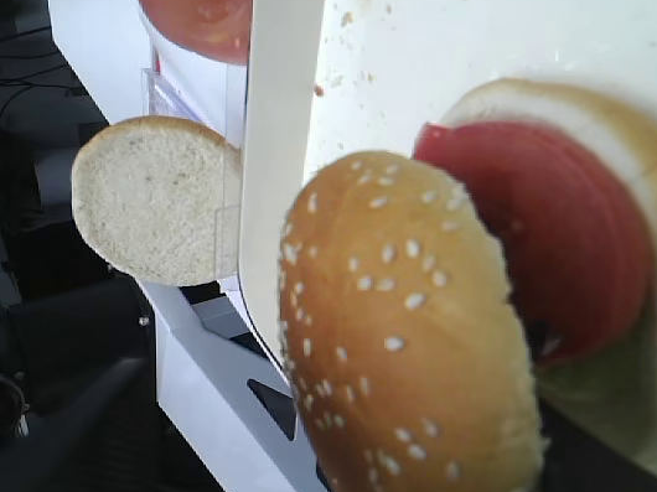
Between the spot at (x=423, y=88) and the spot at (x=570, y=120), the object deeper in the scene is the spot at (x=423, y=88).
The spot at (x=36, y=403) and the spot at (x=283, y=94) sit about 304 millimeters from each other.
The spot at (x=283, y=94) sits 228 millimeters from the camera.
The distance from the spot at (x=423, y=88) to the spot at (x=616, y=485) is 127 millimeters.
